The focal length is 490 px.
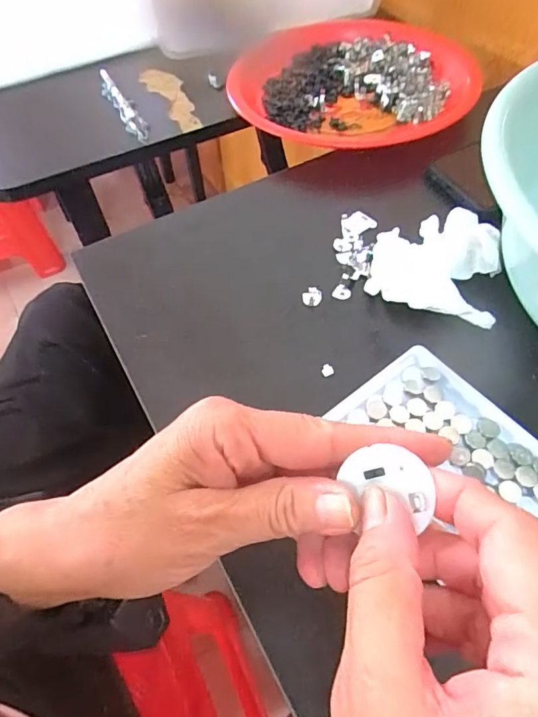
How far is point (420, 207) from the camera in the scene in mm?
405

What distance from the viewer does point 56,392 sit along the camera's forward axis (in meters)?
0.352

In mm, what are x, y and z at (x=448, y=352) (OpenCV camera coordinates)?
(116, -4, 319)

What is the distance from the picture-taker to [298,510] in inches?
6.69

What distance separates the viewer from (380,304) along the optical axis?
0.340 meters

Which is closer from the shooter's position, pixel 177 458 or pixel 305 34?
pixel 177 458

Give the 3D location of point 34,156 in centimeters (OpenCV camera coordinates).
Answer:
(-26.6, -22.9, 55.8)

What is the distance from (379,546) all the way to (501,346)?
8.58 inches

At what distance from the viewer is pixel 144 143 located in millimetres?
460

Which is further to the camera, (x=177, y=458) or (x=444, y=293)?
(x=444, y=293)

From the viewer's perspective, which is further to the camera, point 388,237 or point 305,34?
point 305,34

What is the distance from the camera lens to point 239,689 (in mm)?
667

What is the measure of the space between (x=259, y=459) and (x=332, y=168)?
32.1 cm

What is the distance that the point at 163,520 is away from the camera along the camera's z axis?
0.552 ft

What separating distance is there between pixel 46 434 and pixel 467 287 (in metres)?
0.316

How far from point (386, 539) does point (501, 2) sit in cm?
58.7

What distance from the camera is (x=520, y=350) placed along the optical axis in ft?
1.039

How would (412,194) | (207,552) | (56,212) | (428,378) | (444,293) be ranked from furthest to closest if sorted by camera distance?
(56,212)
(412,194)
(444,293)
(428,378)
(207,552)

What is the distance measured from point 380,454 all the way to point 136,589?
98 mm

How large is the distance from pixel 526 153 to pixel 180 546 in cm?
33.8

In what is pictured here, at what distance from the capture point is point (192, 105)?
19.06 inches

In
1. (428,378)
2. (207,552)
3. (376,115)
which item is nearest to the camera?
(207,552)

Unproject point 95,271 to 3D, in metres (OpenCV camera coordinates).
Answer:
(-0.127, -0.064, 0.362)
